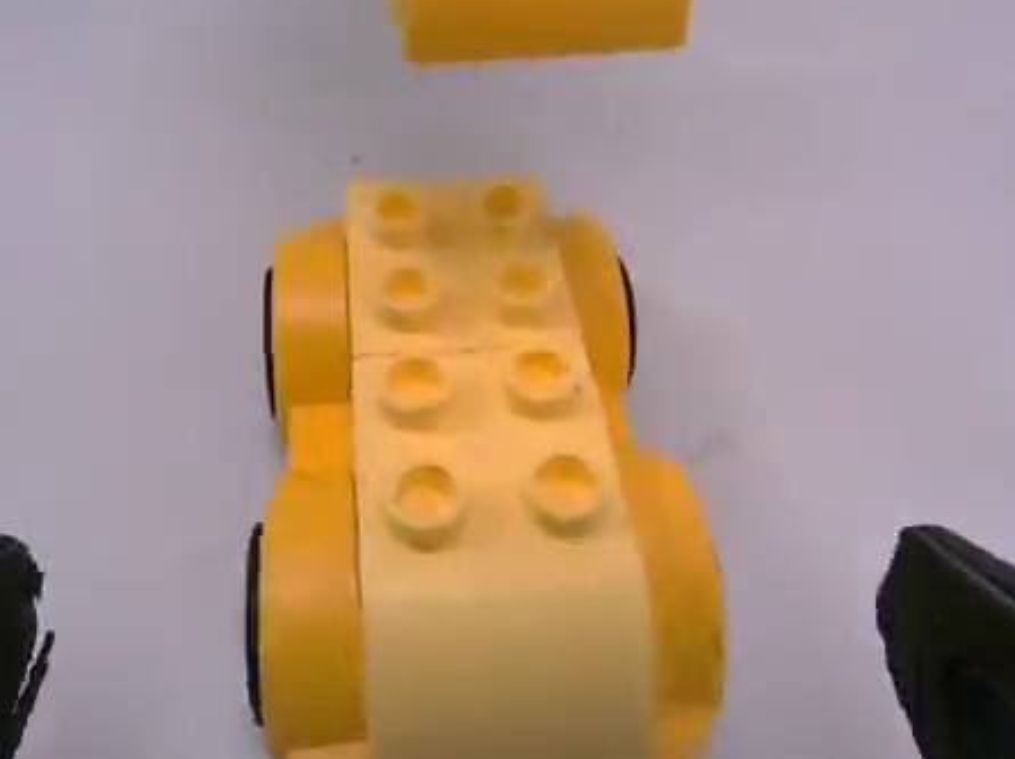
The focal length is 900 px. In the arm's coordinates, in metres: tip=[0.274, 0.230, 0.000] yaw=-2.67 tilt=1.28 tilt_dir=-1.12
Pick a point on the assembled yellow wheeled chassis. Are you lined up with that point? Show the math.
Assembled yellow wheeled chassis: at (491, 541)
Where the gripper would land if lowered vertically: (464, 588)
Error right in the image: about 0.004 m
Error up in the image: about 0.005 m
Image right, in the arm's axes = (cos(yaw), sin(yaw)) = (cos(-2.67), sin(-2.67)) = (-0.891, -0.454)
Image up, in the arm's axes = (-sin(yaw), cos(yaw)) = (0.454, -0.891)
Move = error right * image right + error up * image up = 0.004 * (-0.891, -0.454) + 0.005 * (0.454, -0.891) = (-0.001, -0.006) m
New position = tip + move = (0.274, 0.230) + (-0.001, -0.006) = (0.273, 0.224) m
Length of the move = sqrt((-0.001)^2 + (-0.006)^2) = 0.006 m
Lined up (within 0.02 m)? 0.006 < 0.02, so yes
